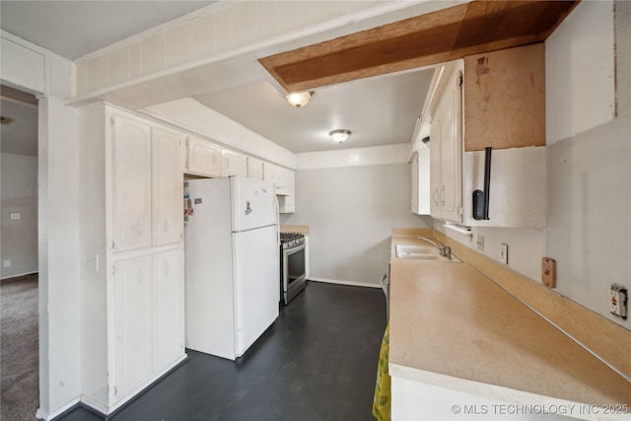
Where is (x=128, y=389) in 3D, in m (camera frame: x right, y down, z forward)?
(-1.38, 1.32, 1.61)

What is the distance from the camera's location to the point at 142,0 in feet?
3.52

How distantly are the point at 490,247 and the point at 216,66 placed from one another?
197 centimetres

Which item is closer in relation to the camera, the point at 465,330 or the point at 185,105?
the point at 465,330

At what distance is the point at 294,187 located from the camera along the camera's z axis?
4328 millimetres

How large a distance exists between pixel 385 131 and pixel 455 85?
6.60ft

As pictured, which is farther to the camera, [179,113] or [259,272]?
[259,272]

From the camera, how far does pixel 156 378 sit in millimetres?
1789

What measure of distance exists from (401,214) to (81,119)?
12.9ft

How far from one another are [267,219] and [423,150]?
2.20 m

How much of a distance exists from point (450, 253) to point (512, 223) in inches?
58.6

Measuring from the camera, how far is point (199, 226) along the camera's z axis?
7.09ft

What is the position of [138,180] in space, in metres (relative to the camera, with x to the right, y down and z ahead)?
(-1.36, -0.23, 1.68)

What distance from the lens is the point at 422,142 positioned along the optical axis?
8.64ft

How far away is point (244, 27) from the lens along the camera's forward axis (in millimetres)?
1015

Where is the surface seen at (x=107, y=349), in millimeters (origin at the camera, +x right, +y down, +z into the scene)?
(-1441, 965, 1515)

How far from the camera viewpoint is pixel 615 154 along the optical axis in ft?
2.11

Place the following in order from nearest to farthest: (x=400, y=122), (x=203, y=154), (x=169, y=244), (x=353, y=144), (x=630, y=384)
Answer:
(x=630, y=384) < (x=169, y=244) < (x=203, y=154) < (x=400, y=122) < (x=353, y=144)

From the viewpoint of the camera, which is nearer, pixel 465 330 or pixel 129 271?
pixel 465 330

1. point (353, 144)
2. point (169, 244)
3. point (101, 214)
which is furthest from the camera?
point (353, 144)

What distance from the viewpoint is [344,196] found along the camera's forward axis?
406cm

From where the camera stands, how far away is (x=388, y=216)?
3.83 metres

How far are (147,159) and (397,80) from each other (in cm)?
216
